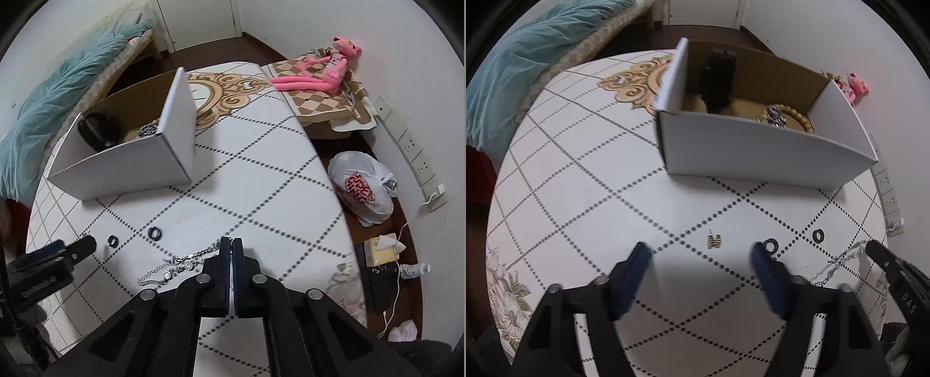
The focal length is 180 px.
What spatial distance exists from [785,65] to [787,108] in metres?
0.059

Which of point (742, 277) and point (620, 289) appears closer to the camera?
point (620, 289)

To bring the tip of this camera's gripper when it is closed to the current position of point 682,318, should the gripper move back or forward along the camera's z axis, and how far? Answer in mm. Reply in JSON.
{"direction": "back", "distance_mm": 24}

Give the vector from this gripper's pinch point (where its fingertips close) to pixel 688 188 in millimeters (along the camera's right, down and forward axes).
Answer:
(-8, -42, 12)

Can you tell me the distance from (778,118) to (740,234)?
13.8 cm

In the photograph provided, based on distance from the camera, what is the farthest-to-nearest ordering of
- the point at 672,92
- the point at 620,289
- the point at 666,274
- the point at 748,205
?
the point at 748,205, the point at 666,274, the point at 672,92, the point at 620,289

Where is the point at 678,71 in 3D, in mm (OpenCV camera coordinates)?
(-15, -90, 104)

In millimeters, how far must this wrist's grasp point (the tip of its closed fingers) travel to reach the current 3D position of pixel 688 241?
9

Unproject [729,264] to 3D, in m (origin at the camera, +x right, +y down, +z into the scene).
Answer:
(0.023, 0.050, 0.124)

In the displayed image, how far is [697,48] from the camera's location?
0.424 ft

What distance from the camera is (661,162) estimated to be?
0.488ft

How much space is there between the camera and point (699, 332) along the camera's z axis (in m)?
0.104

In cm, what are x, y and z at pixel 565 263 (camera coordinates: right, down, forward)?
(-11.1, 5.5, 10.9)

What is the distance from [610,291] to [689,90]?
0.204 meters

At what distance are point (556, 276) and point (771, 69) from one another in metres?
0.290

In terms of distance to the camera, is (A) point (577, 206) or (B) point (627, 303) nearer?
(B) point (627, 303)

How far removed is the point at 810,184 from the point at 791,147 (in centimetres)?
7.0

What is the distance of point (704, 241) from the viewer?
0.129 meters

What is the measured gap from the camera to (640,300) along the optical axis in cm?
10.8

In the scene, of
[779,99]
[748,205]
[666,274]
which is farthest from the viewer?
[779,99]

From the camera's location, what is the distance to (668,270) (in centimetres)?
11.9

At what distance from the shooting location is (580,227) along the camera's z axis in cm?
12.2

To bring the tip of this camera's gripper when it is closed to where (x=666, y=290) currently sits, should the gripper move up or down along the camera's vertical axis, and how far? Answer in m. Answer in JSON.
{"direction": "down", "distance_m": 0.032}

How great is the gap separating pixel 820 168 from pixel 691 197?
108 millimetres

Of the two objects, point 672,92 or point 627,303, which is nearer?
point 627,303

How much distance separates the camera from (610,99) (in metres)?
0.175

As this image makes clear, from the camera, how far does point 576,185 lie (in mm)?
133
